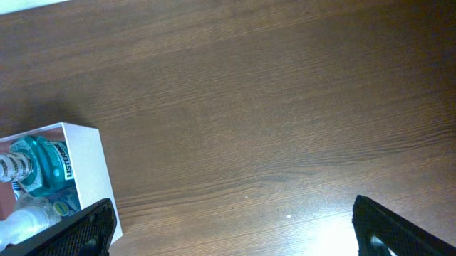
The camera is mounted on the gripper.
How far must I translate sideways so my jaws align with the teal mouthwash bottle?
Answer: Roughly 23 cm to the left for the teal mouthwash bottle.
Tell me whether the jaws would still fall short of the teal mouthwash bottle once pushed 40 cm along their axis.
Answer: no
